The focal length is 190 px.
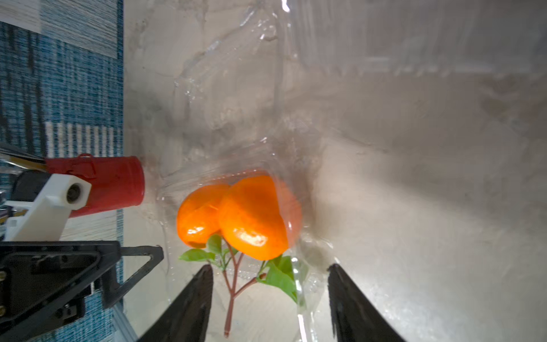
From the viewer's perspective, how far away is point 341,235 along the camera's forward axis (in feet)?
0.507

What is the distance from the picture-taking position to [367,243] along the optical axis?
5.66 inches

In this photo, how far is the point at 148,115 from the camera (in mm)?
331

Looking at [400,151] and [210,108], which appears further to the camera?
[210,108]

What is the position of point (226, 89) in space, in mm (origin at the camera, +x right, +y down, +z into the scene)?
(-51, -86, 220)

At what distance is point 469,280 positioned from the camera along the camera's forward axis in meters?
0.112

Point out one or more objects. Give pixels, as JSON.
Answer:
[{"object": "stem", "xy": [229, 308]}]

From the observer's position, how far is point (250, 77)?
198 millimetres

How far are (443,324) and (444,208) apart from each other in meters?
0.069

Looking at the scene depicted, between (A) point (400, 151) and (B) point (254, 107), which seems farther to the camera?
(B) point (254, 107)

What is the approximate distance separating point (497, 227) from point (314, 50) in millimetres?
159

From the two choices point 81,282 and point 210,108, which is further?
point 210,108

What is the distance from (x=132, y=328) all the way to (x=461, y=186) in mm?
649

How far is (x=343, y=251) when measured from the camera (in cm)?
15.4

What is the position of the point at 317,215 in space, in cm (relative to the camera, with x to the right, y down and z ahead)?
(4.1, 3.7, 16.5)

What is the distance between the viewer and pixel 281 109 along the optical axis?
0.180 metres

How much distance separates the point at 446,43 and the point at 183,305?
0.182 m

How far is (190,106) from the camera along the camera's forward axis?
0.854 ft
